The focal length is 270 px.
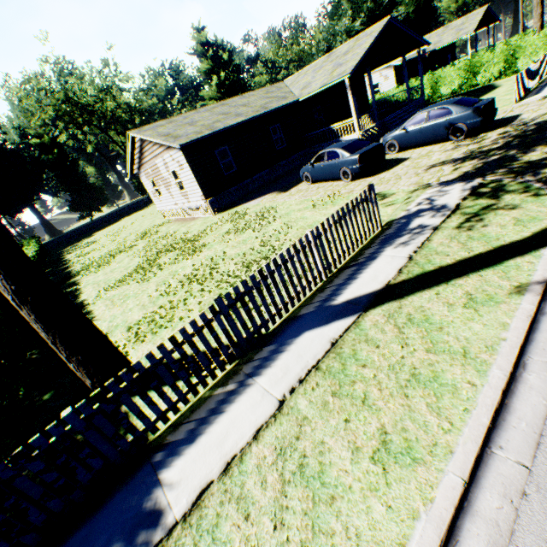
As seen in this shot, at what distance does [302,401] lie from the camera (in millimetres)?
3816

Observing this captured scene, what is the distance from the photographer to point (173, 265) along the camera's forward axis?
1202cm

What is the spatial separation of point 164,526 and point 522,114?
17.9 metres

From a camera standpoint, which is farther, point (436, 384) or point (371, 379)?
point (371, 379)

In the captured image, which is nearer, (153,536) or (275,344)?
(153,536)

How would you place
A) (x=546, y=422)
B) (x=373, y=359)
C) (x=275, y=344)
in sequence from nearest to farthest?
(x=546, y=422)
(x=373, y=359)
(x=275, y=344)

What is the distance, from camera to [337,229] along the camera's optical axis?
641cm

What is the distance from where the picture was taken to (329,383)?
3.90 meters

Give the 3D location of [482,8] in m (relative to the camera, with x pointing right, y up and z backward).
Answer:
(27.48, 34.79, -35.97)

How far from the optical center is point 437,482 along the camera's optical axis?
2.56m

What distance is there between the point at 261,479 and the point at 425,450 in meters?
1.82

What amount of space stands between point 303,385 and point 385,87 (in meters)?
43.5

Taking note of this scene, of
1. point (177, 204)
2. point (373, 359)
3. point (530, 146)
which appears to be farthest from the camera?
point (177, 204)

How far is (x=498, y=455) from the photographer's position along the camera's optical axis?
8.71ft

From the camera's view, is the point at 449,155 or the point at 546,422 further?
the point at 449,155

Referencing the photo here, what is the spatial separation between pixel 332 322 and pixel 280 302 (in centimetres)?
116

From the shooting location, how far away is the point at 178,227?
19.3 meters

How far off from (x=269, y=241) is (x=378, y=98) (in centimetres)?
2895

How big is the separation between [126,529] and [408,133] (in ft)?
53.5

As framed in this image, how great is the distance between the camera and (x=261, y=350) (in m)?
5.03

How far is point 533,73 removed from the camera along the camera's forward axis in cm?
1516

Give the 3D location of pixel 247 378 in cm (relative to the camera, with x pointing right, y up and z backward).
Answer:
(-44, -175, -457)

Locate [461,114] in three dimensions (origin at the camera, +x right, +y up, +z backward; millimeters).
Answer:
(7935, 6711, -11516)
